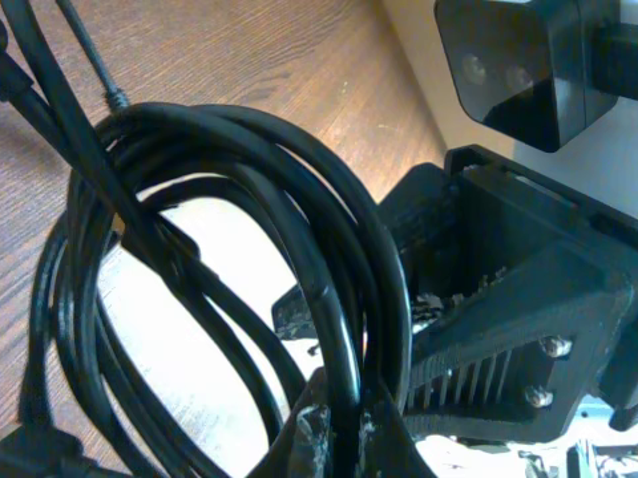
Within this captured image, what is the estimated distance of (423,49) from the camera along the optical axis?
29.62 inches

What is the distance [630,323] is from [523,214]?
4.2 centimetres

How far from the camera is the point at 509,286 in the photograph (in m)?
0.109

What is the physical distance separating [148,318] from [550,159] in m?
0.257

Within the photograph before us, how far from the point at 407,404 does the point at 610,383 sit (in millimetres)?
63

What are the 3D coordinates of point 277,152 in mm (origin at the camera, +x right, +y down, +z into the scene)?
(-9, -19, 94)

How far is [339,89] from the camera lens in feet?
1.818

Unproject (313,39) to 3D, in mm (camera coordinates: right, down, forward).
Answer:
(-6, -243, 526)

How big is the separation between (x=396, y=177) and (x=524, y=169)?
19.75 inches

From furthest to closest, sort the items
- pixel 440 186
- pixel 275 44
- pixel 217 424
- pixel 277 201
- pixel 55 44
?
pixel 275 44 → pixel 217 424 → pixel 55 44 → pixel 440 186 → pixel 277 201

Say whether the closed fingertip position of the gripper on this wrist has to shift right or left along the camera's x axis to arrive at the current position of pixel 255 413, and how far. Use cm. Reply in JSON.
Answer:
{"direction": "left", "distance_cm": 5.6}

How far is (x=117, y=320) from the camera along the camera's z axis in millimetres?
279

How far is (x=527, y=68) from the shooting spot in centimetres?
10.4

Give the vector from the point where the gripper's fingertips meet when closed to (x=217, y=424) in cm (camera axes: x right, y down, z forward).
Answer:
(-8.0, 10.1, 22.3)

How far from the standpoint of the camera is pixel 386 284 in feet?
0.301

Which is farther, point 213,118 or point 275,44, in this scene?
point 275,44

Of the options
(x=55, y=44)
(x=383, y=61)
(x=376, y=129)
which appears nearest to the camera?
(x=55, y=44)

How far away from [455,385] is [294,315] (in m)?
0.054

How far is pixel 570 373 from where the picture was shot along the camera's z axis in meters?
0.114

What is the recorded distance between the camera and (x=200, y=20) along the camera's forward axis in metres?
0.386

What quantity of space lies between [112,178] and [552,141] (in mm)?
115

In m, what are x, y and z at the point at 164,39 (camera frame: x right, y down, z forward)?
(-0.122, -0.159, 0.352)

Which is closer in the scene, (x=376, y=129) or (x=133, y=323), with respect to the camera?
(x=133, y=323)

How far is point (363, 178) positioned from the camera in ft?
1.821

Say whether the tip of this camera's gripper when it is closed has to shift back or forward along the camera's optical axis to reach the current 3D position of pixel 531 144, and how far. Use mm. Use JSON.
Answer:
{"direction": "forward", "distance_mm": 24}

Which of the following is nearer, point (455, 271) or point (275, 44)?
point (455, 271)

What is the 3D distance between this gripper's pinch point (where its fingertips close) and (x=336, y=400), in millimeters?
18
